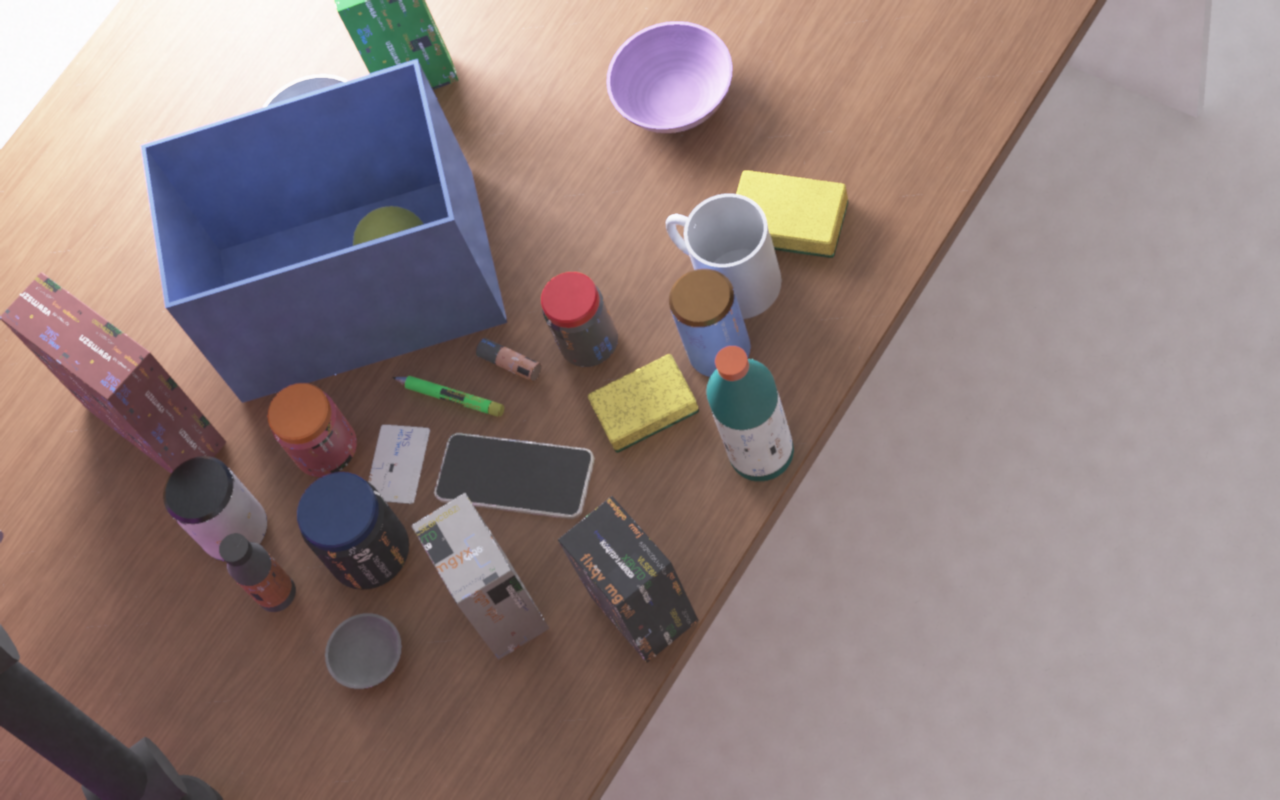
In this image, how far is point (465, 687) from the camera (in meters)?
2.175

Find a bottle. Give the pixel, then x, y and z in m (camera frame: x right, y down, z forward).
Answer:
[257, 573], at (-0.378, 0.171, 2.168)

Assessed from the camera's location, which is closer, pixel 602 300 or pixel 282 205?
pixel 602 300

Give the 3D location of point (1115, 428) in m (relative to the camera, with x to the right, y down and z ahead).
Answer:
(0.609, 0.036, 2.812)

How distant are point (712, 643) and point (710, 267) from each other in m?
0.734

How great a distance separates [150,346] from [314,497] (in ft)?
1.202

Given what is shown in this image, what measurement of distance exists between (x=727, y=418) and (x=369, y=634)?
0.437 m

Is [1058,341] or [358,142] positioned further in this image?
[1058,341]

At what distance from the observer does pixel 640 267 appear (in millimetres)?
2344

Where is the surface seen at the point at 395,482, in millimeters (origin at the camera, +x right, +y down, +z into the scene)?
(-255, 86, 2287)

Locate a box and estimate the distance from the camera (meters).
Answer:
(629, 578), 2.020 meters

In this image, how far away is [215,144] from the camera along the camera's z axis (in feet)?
7.486

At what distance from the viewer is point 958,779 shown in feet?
8.710

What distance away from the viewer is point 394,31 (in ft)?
7.831

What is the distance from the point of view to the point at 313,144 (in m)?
2.321

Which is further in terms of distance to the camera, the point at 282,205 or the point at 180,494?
the point at 282,205

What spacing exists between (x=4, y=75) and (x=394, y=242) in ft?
4.886

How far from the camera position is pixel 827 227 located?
228.5 cm

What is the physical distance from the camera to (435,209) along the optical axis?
7.944ft
